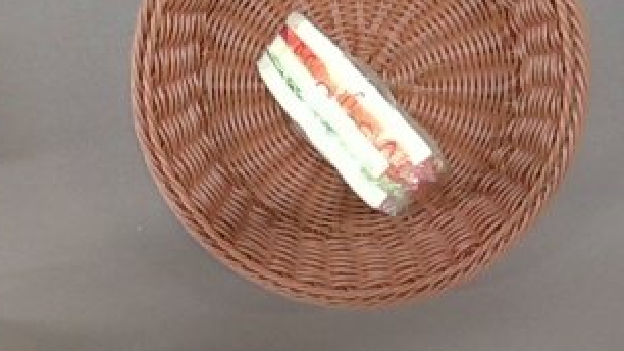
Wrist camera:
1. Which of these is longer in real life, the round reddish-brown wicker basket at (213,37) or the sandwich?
The round reddish-brown wicker basket.
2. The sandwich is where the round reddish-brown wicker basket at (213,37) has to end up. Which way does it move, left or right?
Right.
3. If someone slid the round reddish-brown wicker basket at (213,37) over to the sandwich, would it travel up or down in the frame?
Down.
